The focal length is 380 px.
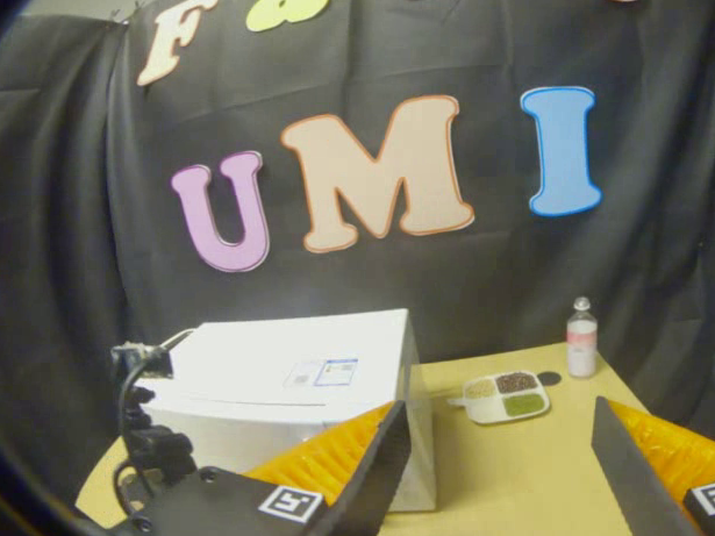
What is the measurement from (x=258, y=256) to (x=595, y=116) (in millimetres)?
820

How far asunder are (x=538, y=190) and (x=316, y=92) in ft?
1.742

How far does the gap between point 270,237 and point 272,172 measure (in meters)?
0.161

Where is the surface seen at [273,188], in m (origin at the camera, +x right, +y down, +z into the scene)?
(-0.195, -0.190, 0.801)

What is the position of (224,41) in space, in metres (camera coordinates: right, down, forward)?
(-0.406, -0.607, 0.736)

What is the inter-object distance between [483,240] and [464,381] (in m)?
0.343

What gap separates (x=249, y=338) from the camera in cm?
61.5

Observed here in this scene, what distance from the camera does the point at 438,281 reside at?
77.5 centimetres

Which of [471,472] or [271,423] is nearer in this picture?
[271,423]

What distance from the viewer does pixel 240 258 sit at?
872 mm

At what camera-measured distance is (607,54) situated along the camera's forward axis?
53.2 cm

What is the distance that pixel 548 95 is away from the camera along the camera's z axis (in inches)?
23.45

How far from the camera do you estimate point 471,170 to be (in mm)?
687

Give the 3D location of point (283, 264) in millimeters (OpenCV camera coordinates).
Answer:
(-174, -8, 848)

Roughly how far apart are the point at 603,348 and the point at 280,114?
3.198ft

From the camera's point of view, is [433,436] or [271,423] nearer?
[271,423]

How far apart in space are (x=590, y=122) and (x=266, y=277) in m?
0.811

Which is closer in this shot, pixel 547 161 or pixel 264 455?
pixel 264 455

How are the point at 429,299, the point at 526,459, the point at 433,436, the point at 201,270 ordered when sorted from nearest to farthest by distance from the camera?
the point at 526,459, the point at 433,436, the point at 429,299, the point at 201,270

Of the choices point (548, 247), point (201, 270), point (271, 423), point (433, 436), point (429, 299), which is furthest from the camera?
point (201, 270)

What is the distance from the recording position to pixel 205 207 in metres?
0.857

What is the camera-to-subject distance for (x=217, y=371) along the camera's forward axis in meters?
0.521

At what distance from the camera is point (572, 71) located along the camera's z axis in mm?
569
